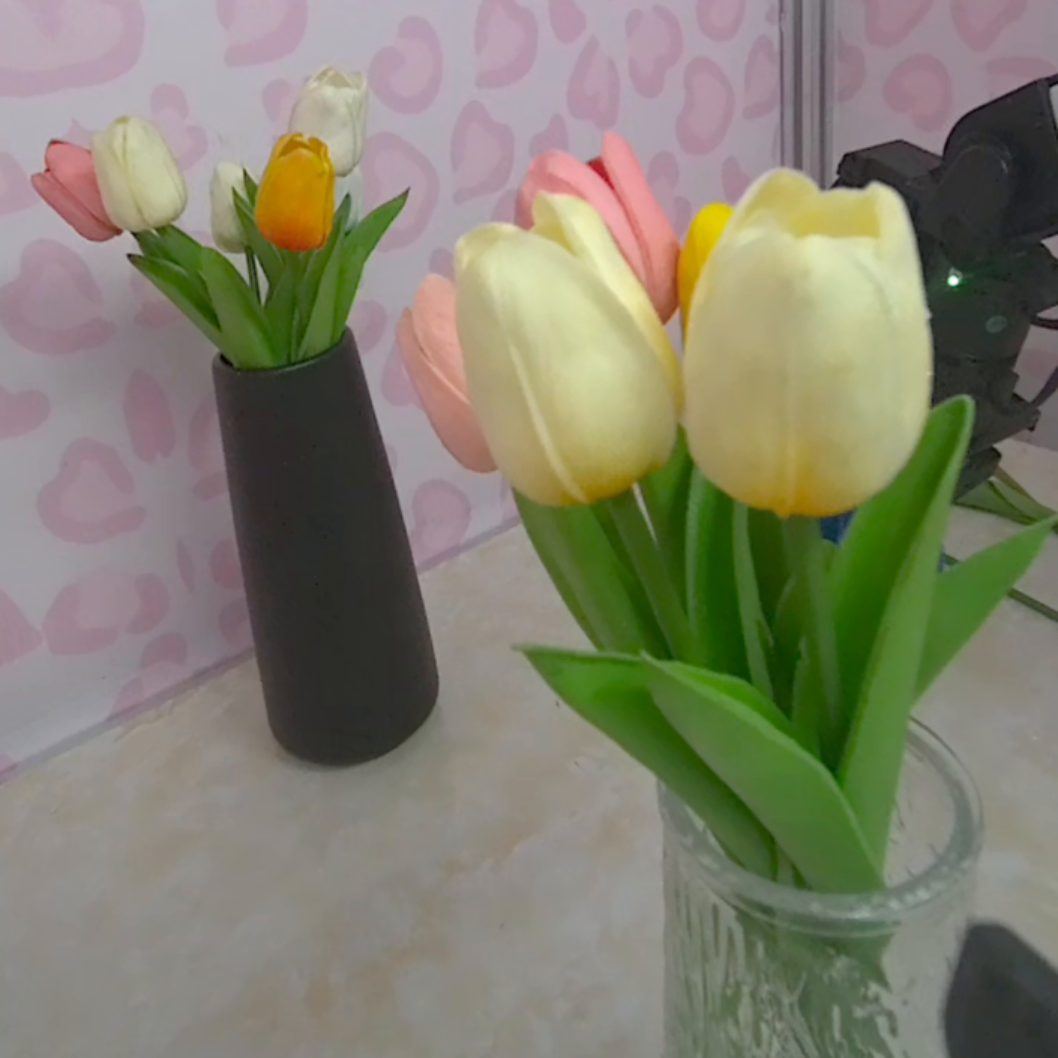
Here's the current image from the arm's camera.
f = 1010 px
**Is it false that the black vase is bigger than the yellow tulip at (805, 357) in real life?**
no

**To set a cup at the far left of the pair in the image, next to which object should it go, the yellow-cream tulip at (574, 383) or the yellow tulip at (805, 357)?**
the yellow-cream tulip

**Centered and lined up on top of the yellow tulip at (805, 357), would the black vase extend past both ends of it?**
yes

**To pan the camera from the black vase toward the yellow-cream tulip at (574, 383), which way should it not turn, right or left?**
left

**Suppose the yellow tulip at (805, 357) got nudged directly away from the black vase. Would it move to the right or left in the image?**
right

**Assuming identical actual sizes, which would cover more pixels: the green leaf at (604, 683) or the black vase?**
the green leaf

